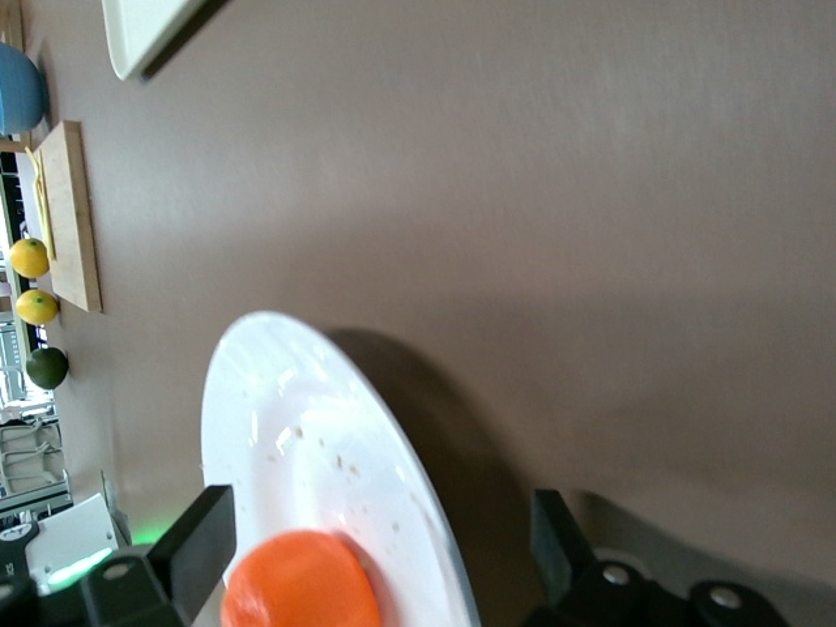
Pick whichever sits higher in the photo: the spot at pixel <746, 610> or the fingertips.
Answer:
The fingertips
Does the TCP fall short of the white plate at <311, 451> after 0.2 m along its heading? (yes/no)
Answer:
No
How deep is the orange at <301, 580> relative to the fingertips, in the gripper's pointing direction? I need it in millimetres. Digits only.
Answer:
46
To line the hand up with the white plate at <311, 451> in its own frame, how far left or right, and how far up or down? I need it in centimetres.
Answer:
left: 4.7; down: 2.5
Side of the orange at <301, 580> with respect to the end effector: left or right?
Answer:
left
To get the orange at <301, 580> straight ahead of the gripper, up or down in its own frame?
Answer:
down
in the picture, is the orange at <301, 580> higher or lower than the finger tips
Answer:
Lower
